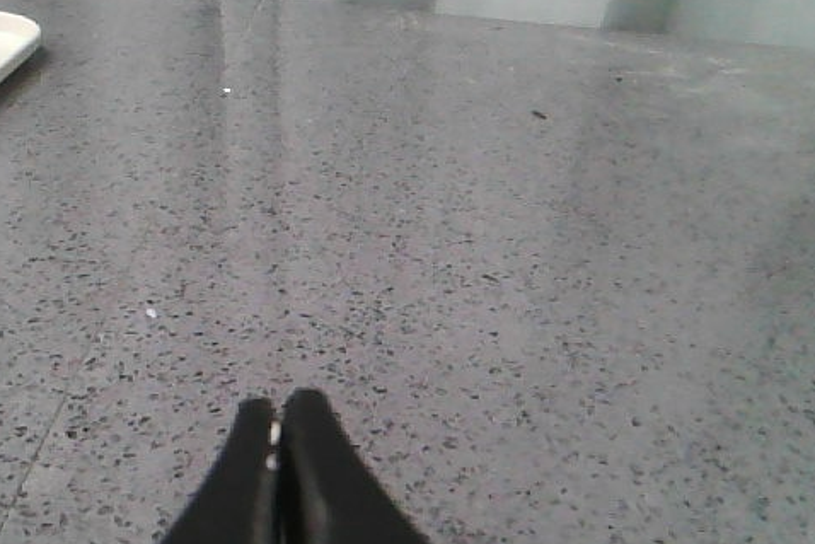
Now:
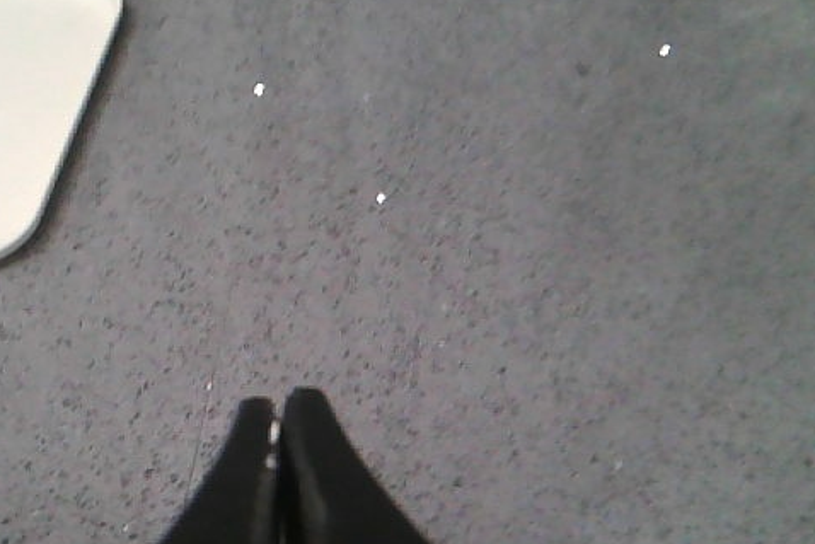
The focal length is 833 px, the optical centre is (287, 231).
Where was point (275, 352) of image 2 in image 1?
[189, 308]
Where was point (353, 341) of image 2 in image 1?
[295, 302]
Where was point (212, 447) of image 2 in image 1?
[86, 400]
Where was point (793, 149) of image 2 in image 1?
[782, 175]
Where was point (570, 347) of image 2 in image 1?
[576, 315]
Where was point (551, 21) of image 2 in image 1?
[500, 84]
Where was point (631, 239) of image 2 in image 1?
[627, 231]
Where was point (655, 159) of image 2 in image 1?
[635, 175]
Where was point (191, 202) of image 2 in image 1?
[94, 181]
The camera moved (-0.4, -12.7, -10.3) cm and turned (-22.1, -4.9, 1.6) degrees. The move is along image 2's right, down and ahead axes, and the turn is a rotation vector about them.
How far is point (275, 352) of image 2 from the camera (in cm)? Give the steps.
Same point in image 1: (189, 308)
Lens distortion: small
With the camera's turn undone = (189, 308) rotated by (22.1, 4.9, -1.6) degrees = (257, -19)
Disparity in y = -19 - 352 = -371 px
Pixels from centre = -19 - 231 = -250 px
Depth = (focal length · move down - pixels from centre · move ahead) / disparity = (833 · (-12.7) - (-250) · (-10.3)) / (-371) = (-10579.1 - 2575) / (-371) = -13154.1 / (-371) = 35.5 cm
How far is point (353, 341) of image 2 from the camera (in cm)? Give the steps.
Same point in image 1: (295, 302)
Lens distortion: small
With the camera's turn undone = (295, 302) rotated by (22.1, 4.9, -1.6) degrees = (367, -29)
Disparity in y = -29 - 341 = -370 px
Pixels from centre = -29 - 231 = -260 px
Depth = (focal length · move down - pixels from centre · move ahead) / disparity = (833 · (-12.7) - (-260) · (-10.3)) / (-370) = (-10579.1 - 2678) / (-370) = -13257.1 / (-370) = 35.8 cm
